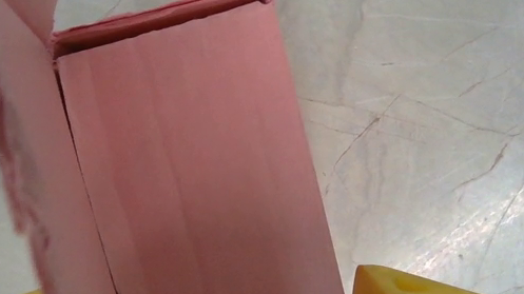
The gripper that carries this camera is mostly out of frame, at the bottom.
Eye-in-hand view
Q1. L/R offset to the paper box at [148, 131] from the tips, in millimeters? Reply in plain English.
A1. The side offset from the fingertips to the paper box at [148, 131] works out to 17 millimeters left.

